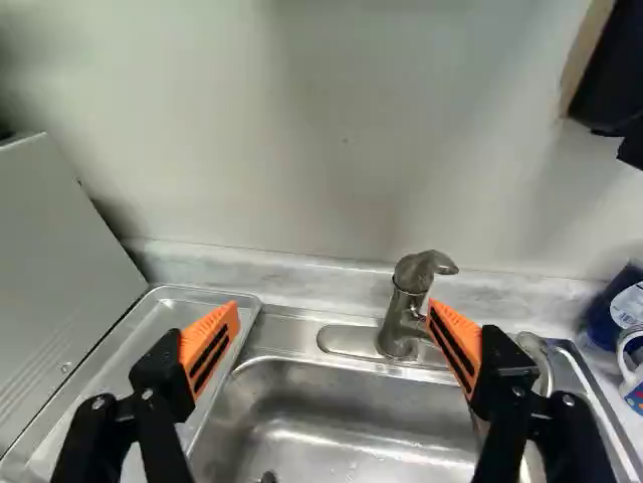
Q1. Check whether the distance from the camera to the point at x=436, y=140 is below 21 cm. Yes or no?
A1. no

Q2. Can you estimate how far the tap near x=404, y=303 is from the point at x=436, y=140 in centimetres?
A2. 21.0 cm

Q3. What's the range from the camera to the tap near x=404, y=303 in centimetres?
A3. 31.1 cm

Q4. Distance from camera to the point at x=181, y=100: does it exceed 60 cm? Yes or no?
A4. no

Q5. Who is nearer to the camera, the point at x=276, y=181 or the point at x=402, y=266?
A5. the point at x=402, y=266

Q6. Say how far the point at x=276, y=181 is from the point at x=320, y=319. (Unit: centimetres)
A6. 25.7 cm

